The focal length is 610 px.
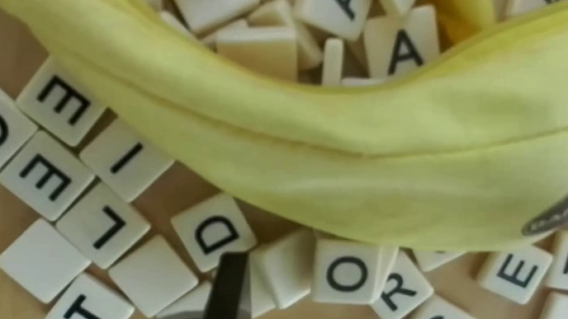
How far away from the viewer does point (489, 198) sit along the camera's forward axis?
14.3cm

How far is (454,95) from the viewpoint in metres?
0.13

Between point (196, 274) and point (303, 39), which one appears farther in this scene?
point (196, 274)

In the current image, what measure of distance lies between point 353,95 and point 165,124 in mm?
41

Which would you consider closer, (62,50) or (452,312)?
(62,50)

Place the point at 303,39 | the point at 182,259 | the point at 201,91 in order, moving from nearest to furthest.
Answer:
the point at 201,91 < the point at 303,39 < the point at 182,259

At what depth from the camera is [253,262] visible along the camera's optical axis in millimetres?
177

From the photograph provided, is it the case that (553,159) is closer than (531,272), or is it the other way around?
(553,159)

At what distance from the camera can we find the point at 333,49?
150 millimetres

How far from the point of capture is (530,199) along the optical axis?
0.473 feet

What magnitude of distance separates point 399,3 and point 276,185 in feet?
0.18

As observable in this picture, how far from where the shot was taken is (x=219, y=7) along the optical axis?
14.9cm

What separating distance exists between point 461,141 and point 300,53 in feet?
0.15

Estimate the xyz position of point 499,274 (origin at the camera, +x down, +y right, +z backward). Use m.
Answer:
(0.036, 0.068, -0.188)

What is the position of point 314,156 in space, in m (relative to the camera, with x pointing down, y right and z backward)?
(-0.001, 0.007, -0.130)

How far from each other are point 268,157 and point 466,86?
0.05 m

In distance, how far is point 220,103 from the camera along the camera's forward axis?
123 millimetres

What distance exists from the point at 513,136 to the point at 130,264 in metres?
0.11

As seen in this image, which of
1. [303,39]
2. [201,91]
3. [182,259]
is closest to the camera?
[201,91]

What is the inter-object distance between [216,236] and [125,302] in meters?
0.03

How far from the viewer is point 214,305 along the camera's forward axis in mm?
127

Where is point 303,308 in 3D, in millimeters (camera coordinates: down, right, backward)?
(47, 6, -186)

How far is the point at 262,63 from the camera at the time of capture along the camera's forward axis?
14.6cm
